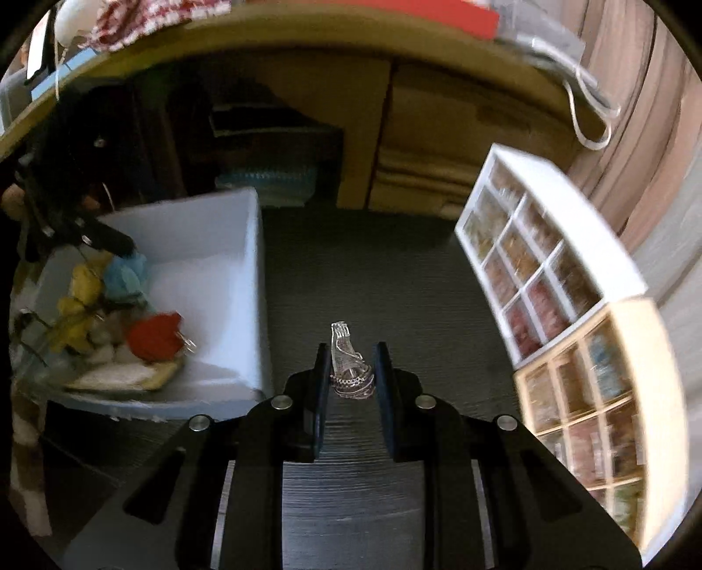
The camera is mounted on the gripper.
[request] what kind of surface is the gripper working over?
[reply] A dark, wood-grained flat surface.
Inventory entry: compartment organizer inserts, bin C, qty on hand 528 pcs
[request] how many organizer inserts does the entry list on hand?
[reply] 528 pcs
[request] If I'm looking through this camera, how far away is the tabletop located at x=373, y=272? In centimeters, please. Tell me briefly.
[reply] 24.8 centimeters or so.
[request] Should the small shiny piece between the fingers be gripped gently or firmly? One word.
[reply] Gently
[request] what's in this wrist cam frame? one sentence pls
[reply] A two-finger gripper is over a small silvery metal piece on a dark surface, with an open bin of small colorful items on the left and two compartment organizers on the right.
